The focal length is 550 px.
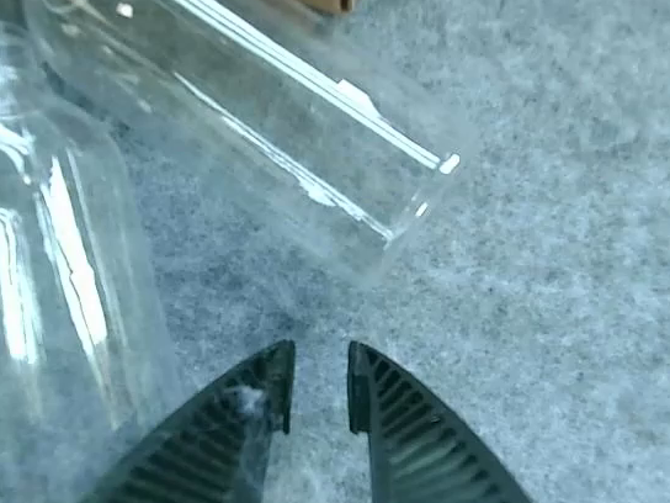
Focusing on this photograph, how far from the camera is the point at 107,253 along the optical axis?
0.131 meters

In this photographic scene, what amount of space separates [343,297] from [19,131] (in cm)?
8.3

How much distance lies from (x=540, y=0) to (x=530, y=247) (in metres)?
0.066

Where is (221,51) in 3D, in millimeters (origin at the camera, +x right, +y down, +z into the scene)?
(-28, -50, 139)

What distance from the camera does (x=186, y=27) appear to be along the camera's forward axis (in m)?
0.139

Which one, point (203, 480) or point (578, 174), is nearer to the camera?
point (203, 480)

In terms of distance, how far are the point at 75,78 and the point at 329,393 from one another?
3.83 inches

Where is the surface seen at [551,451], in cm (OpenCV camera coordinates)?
(5.3, 4.9, 13.5)

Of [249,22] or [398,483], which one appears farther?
[249,22]

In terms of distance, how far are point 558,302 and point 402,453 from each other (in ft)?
0.228

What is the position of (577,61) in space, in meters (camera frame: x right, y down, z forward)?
(0.064, -0.050, 0.146)

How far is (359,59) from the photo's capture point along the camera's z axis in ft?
0.464

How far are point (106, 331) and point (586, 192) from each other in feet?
0.400

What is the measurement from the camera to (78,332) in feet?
0.408

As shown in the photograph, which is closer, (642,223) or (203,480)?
(203,480)

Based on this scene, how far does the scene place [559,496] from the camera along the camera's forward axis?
13.4cm

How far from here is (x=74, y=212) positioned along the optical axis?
0.129m

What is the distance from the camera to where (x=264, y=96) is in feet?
0.455

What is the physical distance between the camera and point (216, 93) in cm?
13.8

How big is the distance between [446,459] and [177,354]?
0.069 meters

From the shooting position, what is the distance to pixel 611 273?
0.462 ft
